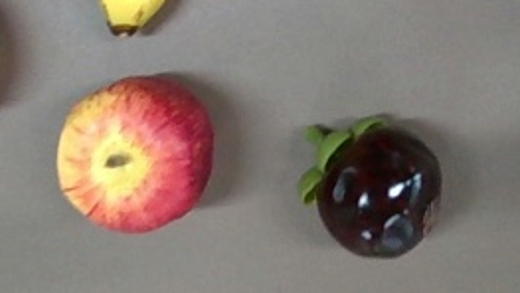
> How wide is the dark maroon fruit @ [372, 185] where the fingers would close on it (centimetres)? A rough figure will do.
Around 6 centimetres, I'd say.
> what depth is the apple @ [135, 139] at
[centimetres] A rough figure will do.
Close to 34 centimetres.
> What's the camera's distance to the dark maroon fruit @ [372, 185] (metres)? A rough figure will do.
It's 0.34 metres away.
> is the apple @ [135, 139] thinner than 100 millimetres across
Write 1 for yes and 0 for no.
1
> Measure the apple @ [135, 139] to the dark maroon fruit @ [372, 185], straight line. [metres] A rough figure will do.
My estimate is 0.11 metres.
